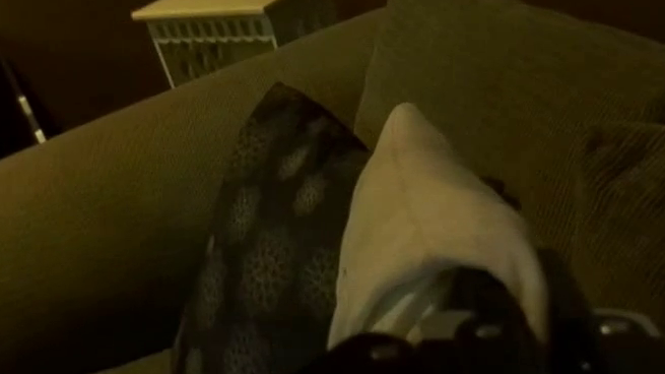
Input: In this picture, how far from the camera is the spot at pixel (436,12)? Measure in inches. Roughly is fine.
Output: Approximately 37in.
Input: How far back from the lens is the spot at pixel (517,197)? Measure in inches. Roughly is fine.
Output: Approximately 26in.
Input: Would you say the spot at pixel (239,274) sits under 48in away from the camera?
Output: Yep.
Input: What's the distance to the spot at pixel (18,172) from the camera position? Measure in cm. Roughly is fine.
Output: Approximately 126cm.
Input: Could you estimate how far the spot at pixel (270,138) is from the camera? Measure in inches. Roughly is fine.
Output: Approximately 40in.
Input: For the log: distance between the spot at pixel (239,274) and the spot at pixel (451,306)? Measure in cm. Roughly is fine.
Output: Approximately 78cm.
